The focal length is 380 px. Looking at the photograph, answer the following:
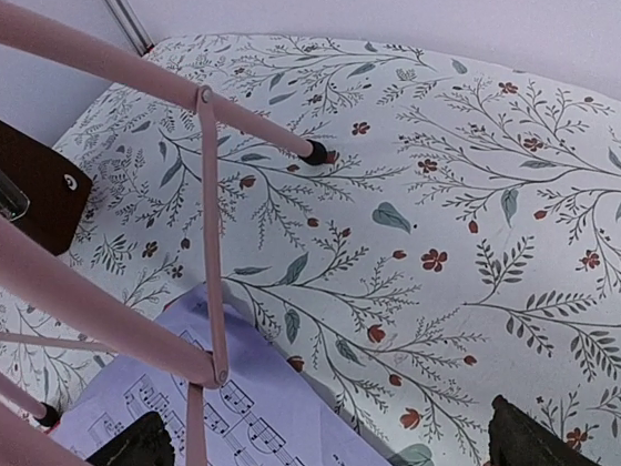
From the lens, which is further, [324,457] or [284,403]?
[284,403]

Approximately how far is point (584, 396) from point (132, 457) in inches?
8.54

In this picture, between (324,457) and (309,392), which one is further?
(309,392)

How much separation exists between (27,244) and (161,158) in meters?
0.32

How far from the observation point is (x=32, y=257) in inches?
3.59

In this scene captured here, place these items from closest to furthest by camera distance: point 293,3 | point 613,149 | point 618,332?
point 618,332 → point 613,149 → point 293,3

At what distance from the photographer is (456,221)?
0.24 meters

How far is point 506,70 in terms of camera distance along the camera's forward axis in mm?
313

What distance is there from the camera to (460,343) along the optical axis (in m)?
0.20

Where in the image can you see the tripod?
(196, 437)

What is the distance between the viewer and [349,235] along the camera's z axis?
26.3 cm

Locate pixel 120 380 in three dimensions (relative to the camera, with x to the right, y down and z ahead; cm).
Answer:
(-14.5, 11.0, 24.8)

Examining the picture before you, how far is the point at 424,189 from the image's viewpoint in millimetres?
266

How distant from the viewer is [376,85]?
34.7cm

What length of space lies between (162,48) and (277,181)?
46.6 cm

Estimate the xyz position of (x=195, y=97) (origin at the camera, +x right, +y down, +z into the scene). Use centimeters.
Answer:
(-5.2, -6.1, 15.9)

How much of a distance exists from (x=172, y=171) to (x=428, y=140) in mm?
249

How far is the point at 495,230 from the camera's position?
0.23 metres
